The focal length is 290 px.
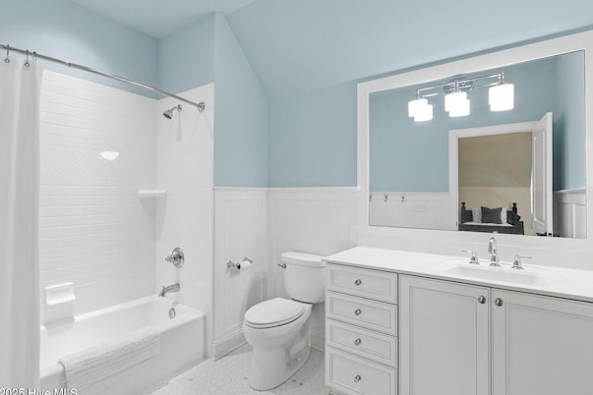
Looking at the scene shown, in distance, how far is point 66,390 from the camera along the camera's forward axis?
1577 mm

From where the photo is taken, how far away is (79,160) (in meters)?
2.22

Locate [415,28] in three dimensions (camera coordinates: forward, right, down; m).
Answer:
(1.85, 0.75, -1.07)

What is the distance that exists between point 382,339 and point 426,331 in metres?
0.24

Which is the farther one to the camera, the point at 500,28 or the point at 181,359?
the point at 181,359

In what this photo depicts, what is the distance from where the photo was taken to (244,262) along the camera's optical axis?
246cm

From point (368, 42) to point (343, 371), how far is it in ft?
7.04

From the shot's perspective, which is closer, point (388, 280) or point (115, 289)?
point (388, 280)

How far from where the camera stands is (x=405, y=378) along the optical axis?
4.93 feet

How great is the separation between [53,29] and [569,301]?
10.9 feet

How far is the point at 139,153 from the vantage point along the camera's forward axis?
2591mm

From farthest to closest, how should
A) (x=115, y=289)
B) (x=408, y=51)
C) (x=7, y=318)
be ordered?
1. (x=115, y=289)
2. (x=408, y=51)
3. (x=7, y=318)

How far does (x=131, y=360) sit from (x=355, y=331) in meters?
1.38

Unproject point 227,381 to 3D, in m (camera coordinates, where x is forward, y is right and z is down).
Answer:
(1.98, -0.46, 1.25)

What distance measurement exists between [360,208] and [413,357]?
1.05 m

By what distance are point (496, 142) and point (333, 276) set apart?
126 cm

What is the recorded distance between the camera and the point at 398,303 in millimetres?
1534

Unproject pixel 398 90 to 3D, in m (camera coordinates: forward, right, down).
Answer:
(2.10, 0.74, -0.76)

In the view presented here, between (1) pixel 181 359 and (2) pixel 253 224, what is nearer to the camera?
(1) pixel 181 359

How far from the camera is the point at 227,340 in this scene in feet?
7.69

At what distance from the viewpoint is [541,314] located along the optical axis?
1195mm

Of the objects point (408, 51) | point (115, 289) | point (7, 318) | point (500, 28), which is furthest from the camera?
point (115, 289)

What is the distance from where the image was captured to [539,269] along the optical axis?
154 centimetres
